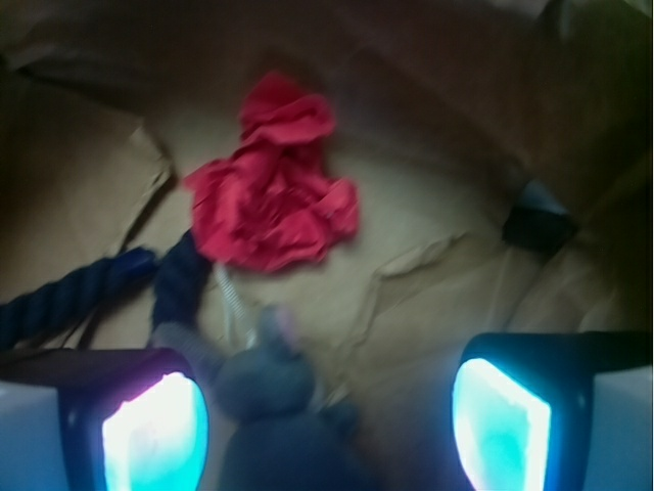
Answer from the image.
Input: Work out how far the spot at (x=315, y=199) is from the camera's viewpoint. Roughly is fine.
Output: That's 12cm.
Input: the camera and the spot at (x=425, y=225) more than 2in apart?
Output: Yes
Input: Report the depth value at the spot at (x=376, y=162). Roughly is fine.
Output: 14cm from the camera.
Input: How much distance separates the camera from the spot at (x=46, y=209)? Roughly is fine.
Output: It's about 14cm away.
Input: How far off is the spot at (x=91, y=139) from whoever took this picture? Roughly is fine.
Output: Roughly 15cm.
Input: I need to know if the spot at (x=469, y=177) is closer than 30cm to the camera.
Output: Yes
